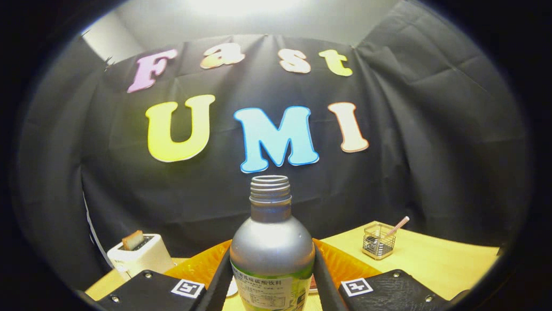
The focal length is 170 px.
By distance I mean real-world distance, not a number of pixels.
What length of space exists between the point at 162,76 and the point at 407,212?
1584mm

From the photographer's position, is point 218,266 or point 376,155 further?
point 376,155

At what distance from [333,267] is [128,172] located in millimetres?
781

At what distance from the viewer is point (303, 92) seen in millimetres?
819

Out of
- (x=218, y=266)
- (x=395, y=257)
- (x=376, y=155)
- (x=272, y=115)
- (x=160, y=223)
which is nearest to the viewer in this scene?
(x=218, y=266)

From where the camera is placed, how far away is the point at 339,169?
75.6cm

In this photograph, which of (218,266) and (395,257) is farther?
(395,257)

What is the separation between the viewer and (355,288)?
53mm

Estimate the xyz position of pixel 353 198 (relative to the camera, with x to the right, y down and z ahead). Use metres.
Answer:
(0.364, 0.221, 0.741)

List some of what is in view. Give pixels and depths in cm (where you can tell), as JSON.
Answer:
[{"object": "striped straw", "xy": [399, 225], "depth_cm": 36.9}, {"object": "small clear square holder", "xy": [378, 241]}, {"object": "bench", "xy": [434, 262]}, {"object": "white toaster", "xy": [140, 254], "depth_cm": 25.6}, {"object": "black cloth wall", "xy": [434, 150]}]

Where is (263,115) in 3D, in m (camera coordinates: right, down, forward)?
(-0.051, -0.192, 0.722)

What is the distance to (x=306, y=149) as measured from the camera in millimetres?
734

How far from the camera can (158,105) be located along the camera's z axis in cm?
62.6

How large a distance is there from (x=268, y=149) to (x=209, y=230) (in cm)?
42.5

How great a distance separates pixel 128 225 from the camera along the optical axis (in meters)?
0.48

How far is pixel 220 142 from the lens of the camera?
2.127 feet

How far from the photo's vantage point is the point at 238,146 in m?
0.66

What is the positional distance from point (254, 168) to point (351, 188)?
0.46m
